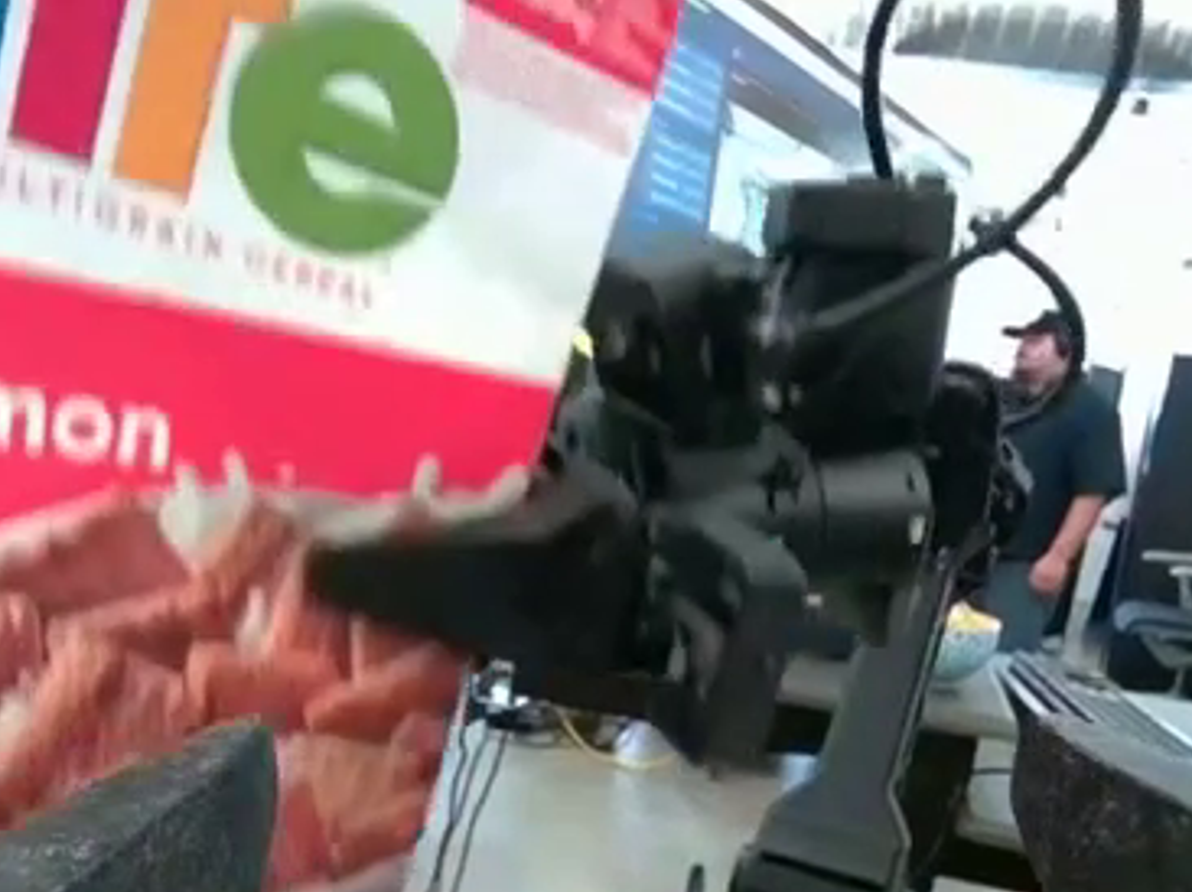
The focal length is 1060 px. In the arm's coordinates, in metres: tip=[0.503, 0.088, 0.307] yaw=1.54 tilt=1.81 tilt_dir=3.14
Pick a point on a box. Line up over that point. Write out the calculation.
Box: pixel (37, 317)
Going straight down, the gripper lands: below the picture
Error right in the picture ≈ -0.118 m
Error up in the picture ≈ 0.103 m
Picture right, in the arm's axes = (cos(yaw), sin(yaw)) = (cos(1.54), sin(1.54)) = (0.031, 1.000)
Picture up, in the arm's axes = (-sin(yaw), cos(yaw)) = (-1.000, 0.031)
Move = error right × picture right + error up × picture up = -0.118 × (0.031, 1.000) + 0.103 × (-1.000, 0.031) = (-0.107, -0.115) m
New position = tip + move = (0.503, 0.088) + (-0.107, -0.115) = (0.396, -0.027) m
Distance to move = √((-0.107)² + (-0.115)²) = 0.157 m
Already lined up (within 0.02 m)? 0.157 ≥ 0.02, so no
